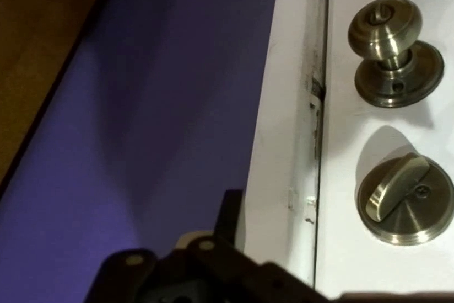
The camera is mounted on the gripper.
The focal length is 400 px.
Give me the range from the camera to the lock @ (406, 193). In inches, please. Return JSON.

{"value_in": 10.4}

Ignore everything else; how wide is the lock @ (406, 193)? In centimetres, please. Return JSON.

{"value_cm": 6.2}

